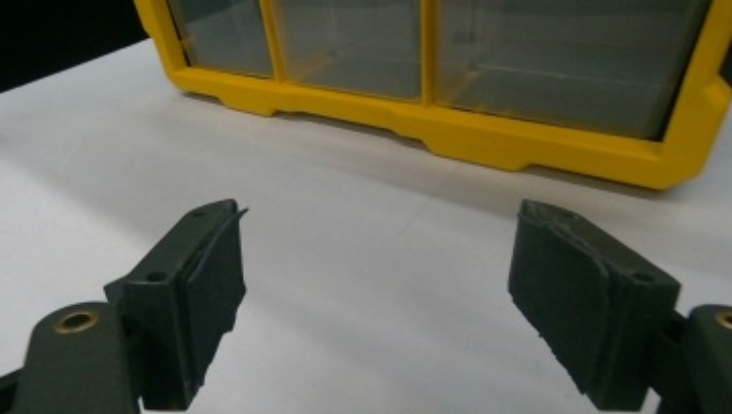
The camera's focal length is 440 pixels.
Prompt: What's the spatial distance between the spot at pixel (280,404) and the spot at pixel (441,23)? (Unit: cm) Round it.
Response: Straight line: 20 centimetres.

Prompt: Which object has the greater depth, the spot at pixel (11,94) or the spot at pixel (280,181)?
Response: My answer is the spot at pixel (11,94).

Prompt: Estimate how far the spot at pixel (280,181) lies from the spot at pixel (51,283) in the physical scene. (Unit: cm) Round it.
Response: Estimated: 13 centimetres.

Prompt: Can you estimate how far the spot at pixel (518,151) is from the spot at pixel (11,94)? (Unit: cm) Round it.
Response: They're about 52 centimetres apart.

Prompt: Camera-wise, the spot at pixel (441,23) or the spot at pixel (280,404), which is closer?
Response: The spot at pixel (280,404) is closest.

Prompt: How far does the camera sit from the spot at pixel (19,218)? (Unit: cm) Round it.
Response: I'd estimate 26 centimetres.

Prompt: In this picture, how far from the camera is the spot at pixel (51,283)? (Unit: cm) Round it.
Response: Its depth is about 21 centimetres.

